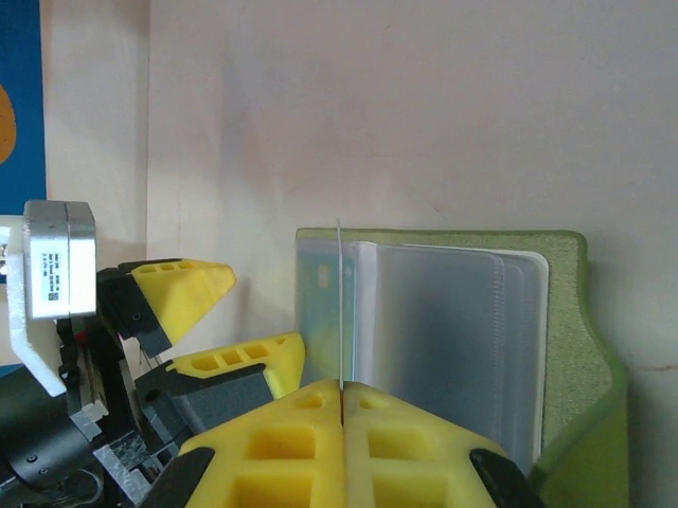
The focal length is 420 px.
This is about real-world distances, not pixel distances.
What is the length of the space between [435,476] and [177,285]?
238mm

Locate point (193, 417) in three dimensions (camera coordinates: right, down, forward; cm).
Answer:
(-5.5, 6.3, 15.9)

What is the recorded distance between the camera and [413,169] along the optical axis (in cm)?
15.7

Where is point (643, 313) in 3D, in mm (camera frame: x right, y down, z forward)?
(71, 14, 95)

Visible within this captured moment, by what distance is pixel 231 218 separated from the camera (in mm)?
322

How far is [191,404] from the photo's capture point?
15.7 centimetres

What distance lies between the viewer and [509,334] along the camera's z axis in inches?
4.60

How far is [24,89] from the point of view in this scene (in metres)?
0.561

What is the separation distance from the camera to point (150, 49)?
0.583 meters

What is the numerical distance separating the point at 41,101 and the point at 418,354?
661 millimetres

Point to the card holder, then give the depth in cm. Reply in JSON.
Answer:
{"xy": [567, 319], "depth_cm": 10.3}

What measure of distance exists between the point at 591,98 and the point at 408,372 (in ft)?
0.336

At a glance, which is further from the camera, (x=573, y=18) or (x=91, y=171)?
(x=91, y=171)

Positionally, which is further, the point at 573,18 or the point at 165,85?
the point at 165,85

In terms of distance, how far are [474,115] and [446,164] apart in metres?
0.018

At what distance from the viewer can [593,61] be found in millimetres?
103

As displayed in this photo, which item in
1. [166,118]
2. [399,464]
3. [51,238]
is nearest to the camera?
[399,464]

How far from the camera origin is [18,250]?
15.5 centimetres
